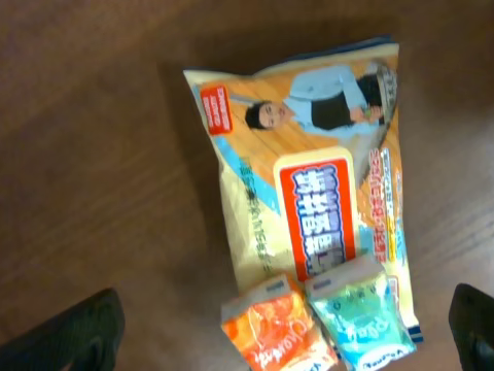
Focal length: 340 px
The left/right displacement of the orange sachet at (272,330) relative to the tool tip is one centimetre left.
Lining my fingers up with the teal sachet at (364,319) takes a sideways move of five centimetres right.
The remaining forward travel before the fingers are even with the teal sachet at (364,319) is eight centimetres.
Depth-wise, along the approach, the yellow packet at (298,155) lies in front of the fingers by twelve centimetres.
